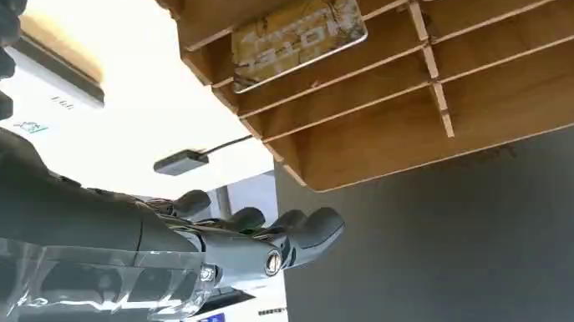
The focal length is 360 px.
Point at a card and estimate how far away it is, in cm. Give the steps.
Position in the image: (300, 34)
Edge pixels: (232, 60), (358, 7)
Span in the image = √((358 − 232)² + (60 − 7)²) = 137 px
Real span ≈ 5.4 cm
Distance from the camera = focal length × real span / span in the image = 360 × 5.4 / 137 = 14.2 cm
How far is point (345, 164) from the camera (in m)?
0.25
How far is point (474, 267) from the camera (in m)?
0.27
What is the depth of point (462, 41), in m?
0.18
